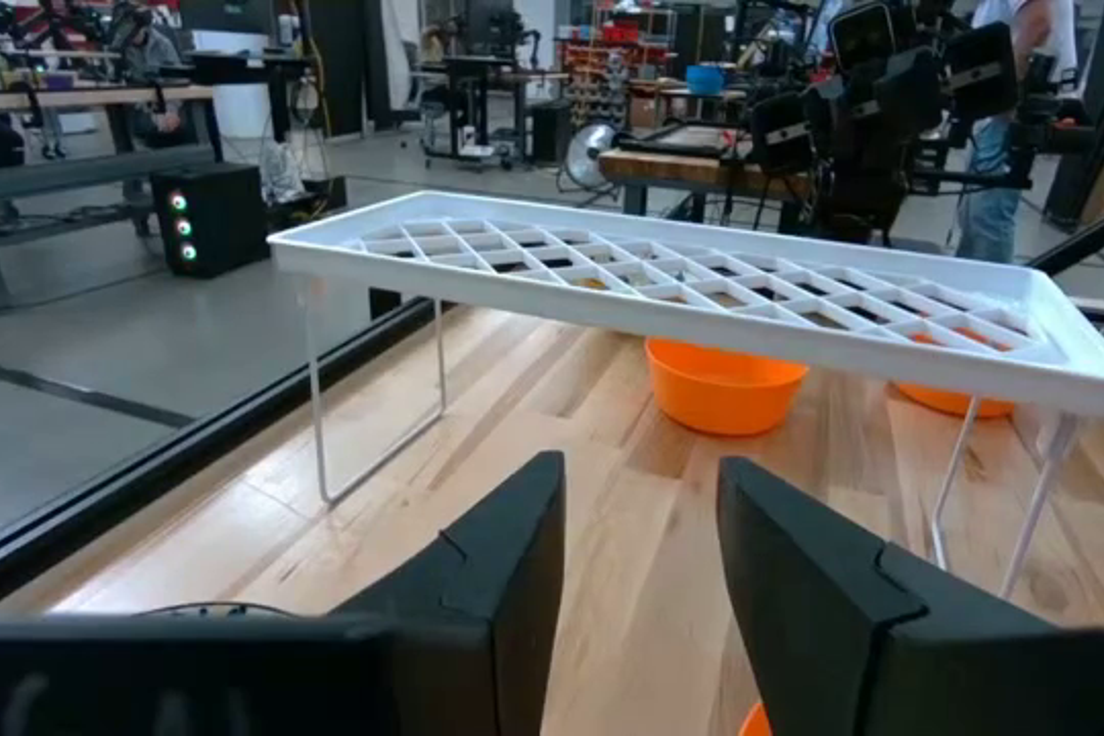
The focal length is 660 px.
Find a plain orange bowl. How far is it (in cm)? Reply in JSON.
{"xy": [722, 389], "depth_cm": 44.1}
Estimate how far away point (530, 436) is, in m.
0.46
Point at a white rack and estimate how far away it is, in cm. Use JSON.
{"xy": [963, 326], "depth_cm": 27.8}
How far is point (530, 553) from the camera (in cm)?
7.1
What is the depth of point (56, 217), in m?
3.18
